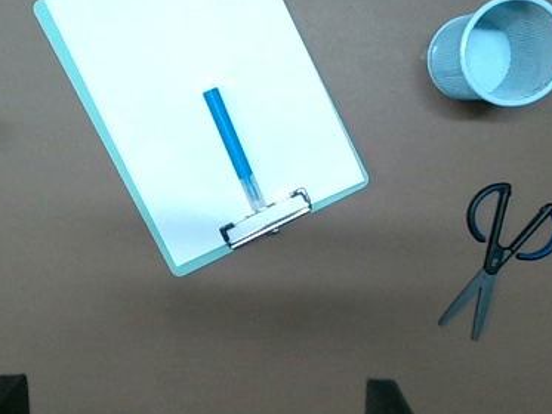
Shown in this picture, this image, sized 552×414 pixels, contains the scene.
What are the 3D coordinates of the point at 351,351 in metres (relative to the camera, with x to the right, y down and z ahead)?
(0.078, 0.150, 0.607)

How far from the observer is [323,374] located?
2.001 ft

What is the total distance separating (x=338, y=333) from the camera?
603 millimetres

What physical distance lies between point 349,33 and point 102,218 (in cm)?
30.8

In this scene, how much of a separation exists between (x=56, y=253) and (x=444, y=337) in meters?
0.410

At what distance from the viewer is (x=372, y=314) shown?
1.972 feet

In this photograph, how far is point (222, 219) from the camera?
0.578 m

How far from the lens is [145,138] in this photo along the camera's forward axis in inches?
22.19

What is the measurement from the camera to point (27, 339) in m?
0.594

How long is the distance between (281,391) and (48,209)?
30.9cm

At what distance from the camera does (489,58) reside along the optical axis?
1.820ft

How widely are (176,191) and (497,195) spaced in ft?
1.053

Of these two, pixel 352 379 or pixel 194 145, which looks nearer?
pixel 194 145

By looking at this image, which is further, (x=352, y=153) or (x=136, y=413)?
(x=136, y=413)

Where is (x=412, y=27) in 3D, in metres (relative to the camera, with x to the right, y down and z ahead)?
(0.132, -0.175, 0.558)

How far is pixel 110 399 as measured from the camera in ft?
1.993

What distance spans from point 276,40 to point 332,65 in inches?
2.37

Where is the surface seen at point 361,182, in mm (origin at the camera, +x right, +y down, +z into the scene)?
(85, -25, 578)

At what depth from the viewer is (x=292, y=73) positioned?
558 millimetres

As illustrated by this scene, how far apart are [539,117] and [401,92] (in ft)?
0.453
